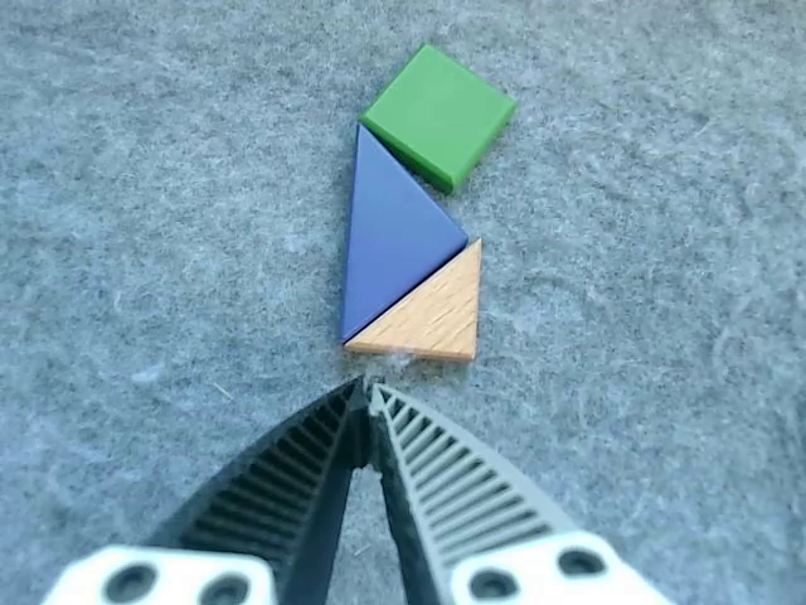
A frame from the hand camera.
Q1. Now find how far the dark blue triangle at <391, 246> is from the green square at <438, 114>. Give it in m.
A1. 0.045

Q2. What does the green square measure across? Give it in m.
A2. 0.034

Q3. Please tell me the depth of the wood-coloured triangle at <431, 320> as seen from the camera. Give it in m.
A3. 0.153

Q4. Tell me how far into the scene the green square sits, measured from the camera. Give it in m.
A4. 0.169

